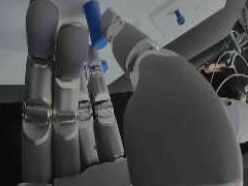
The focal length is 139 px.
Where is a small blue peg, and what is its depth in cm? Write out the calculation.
Location: (94, 23)
Endpoints: (90, 1), (100, 48)
Span in the image = sqrt((100 - 90)^2 + (48 - 1)^2) = 48 px
True span: about 4.2 cm
Distance from the camera = focal length * true span / span in the image = 139 * 4.2 / 48 = 12.2 cm
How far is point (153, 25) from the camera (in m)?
0.24
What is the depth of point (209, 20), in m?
0.33
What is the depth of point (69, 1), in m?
0.13
